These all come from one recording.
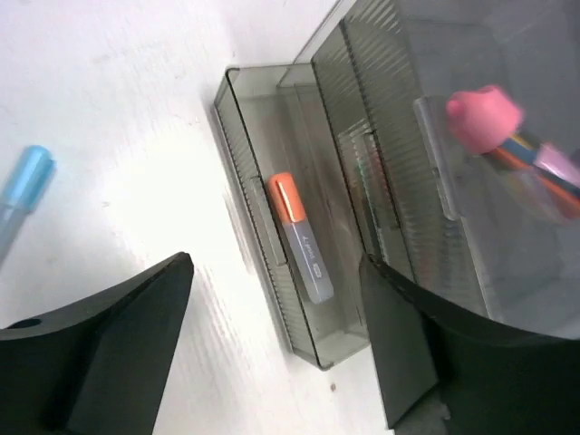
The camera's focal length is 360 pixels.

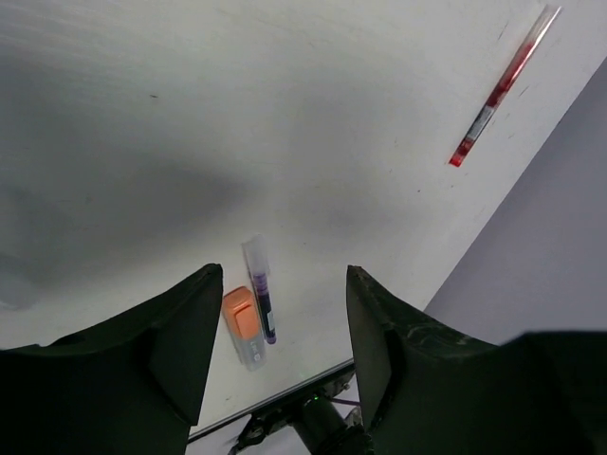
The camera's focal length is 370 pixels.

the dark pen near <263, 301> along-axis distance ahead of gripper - 6 cm
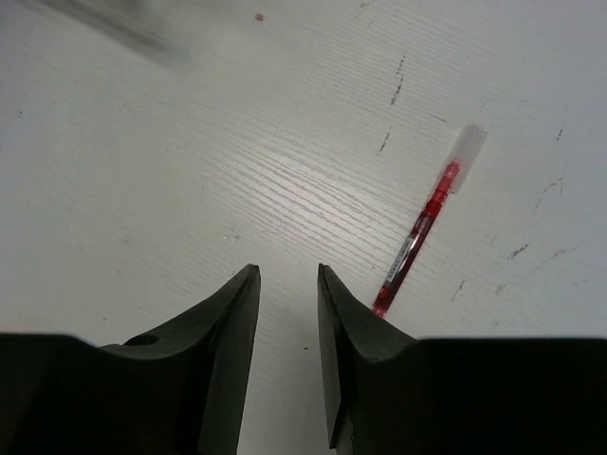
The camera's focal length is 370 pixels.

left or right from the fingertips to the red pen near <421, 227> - right
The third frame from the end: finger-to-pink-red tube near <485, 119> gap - 19 cm
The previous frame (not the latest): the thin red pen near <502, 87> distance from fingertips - 29 cm
